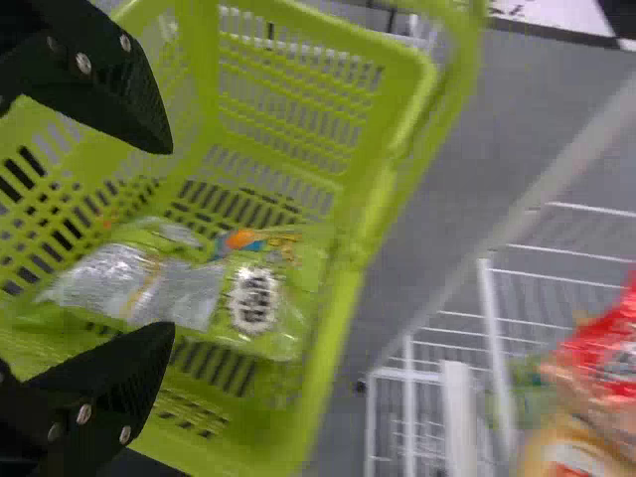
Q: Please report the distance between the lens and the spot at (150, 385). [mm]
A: The camera is 138 millimeters from the spot at (150, 385).
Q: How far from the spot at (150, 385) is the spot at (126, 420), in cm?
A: That's roughly 1.6 centimeters.
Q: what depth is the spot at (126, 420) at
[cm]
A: Estimated at 12.4 centimeters.
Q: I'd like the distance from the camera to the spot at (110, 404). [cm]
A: I'd estimate 11.8 centimeters.
